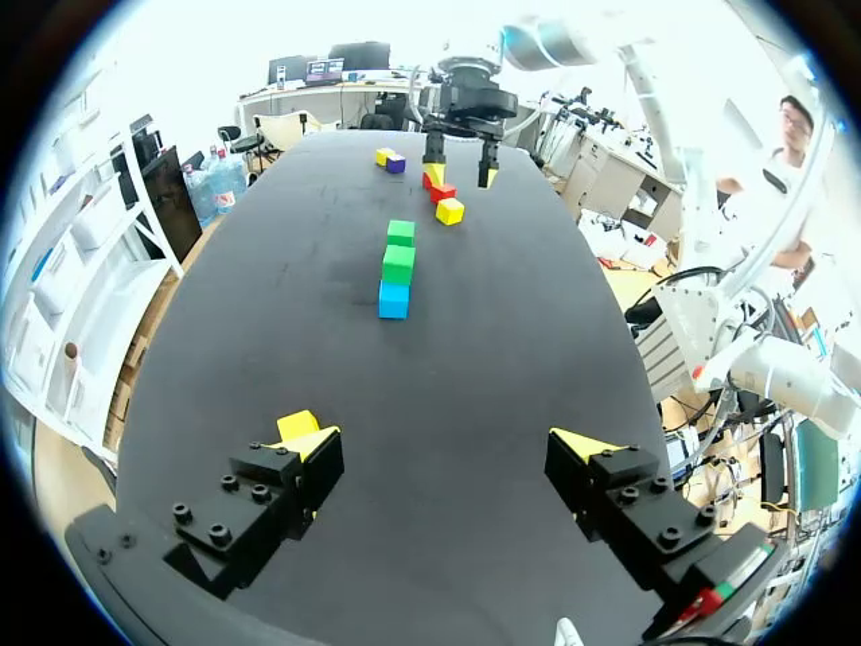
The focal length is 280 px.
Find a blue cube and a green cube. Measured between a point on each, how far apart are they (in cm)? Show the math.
Blue cube: at (393, 295), depth ≈ 29.0 cm
Green cube: at (398, 259), depth ≈ 28.1 cm
Offset across the image ≈ 3.7 cm
Depth offset = 29.0 − 28.1 = 0.9 cm
Distance = √(offset across the image² + depth offset²) = √(3.7² + 0.9²) = 3.8 cm
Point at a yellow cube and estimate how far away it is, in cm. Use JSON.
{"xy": [450, 209], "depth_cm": 40.6}
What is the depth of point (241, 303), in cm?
28.5
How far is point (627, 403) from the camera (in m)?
0.295
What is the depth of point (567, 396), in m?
0.289
